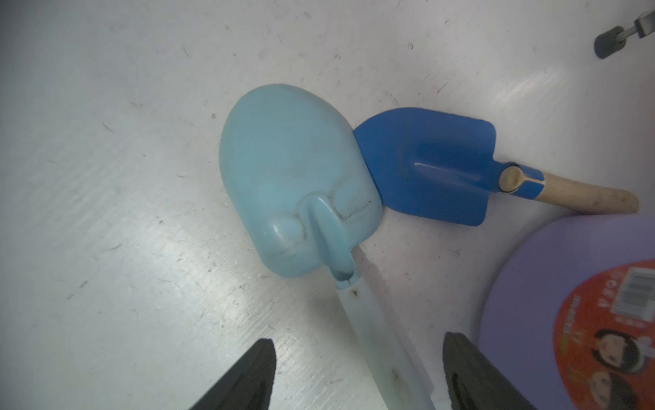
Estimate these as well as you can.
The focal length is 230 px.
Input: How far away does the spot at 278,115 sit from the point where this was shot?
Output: 11.3 cm
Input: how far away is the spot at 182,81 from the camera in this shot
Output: 11.1 cm
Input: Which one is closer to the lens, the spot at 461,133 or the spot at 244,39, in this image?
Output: the spot at 244,39
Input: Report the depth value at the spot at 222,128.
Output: 11.6 cm
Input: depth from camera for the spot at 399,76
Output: 13.8 cm
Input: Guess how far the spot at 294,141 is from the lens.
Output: 11.2 cm
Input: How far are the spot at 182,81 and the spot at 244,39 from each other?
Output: 3.7 cm
